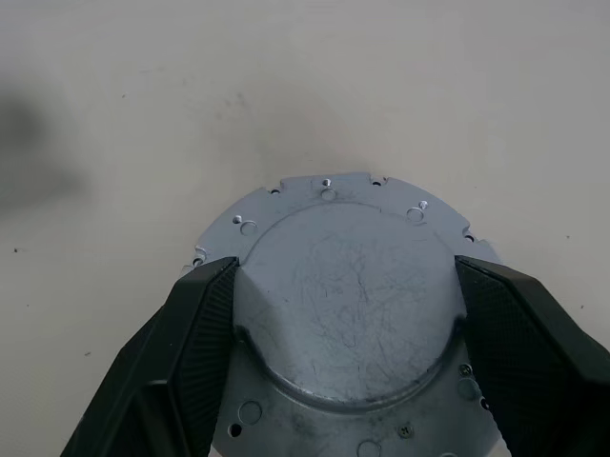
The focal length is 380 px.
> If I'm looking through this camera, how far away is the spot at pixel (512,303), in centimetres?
7 cm
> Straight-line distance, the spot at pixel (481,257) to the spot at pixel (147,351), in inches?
3 in
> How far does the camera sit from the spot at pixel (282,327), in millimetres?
86 mm
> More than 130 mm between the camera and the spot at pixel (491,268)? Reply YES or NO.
NO
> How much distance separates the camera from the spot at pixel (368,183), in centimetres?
11 cm
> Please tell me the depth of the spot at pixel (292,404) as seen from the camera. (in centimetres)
8 cm
